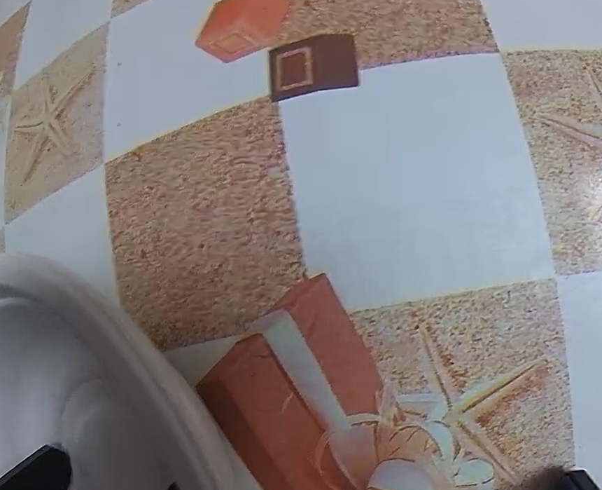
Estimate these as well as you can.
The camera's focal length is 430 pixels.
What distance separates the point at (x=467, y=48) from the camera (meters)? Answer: The camera is 0.100 m from the point at (x=467, y=48).
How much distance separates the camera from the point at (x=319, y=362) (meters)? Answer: 0.102 m.
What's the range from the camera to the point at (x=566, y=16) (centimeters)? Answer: I'd estimate 9.4 cm.
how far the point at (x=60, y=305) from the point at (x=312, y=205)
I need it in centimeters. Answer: The distance is about 6.2 cm.
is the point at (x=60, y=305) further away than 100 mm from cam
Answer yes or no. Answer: No.
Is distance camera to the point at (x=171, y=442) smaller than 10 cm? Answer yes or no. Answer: Yes.
